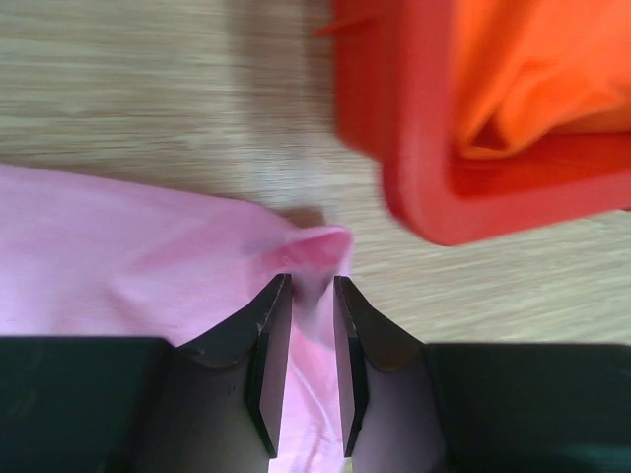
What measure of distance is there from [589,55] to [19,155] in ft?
0.650

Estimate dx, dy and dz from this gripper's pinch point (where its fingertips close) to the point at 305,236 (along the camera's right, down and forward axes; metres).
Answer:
(-0.002, -0.018, 0.020)

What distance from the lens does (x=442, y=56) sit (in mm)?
82

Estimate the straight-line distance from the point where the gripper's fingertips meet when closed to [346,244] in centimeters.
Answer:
3.6

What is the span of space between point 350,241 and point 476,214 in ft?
0.276

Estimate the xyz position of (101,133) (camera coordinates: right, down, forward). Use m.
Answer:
(-0.074, -0.035, 0.131)

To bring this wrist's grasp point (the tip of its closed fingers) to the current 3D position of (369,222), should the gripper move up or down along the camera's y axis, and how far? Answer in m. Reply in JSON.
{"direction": "up", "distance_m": 0.025}

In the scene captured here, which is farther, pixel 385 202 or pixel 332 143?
pixel 332 143

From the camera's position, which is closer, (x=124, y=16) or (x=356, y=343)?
(x=356, y=343)

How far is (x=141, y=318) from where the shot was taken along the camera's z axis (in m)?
0.156

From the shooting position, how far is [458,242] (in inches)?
3.95

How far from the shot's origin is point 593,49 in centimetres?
13.5

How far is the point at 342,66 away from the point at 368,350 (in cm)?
10.5

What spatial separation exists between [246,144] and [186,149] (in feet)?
0.074

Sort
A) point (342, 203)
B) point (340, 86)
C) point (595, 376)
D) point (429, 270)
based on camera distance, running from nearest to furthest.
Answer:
point (595, 376) < point (340, 86) < point (342, 203) < point (429, 270)

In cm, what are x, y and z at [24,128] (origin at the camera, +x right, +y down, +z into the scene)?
(-9.4, -3.4, 12.2)

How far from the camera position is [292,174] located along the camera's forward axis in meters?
0.161

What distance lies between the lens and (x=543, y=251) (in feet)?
0.785

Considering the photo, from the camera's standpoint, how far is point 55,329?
0.475 ft

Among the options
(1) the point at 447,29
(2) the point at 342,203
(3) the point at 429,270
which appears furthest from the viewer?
(3) the point at 429,270

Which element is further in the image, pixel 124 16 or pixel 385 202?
pixel 124 16

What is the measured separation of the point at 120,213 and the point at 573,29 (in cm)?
16.9

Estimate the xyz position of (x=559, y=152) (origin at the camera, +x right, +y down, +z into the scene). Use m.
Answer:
(0.091, -0.031, 0.144)

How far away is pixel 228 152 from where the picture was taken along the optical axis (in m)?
0.148

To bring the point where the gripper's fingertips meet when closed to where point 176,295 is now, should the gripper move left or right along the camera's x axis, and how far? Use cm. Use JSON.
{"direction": "left", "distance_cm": 5.5}

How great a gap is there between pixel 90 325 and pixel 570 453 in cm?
16.3

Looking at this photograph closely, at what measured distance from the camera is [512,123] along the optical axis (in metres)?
0.131
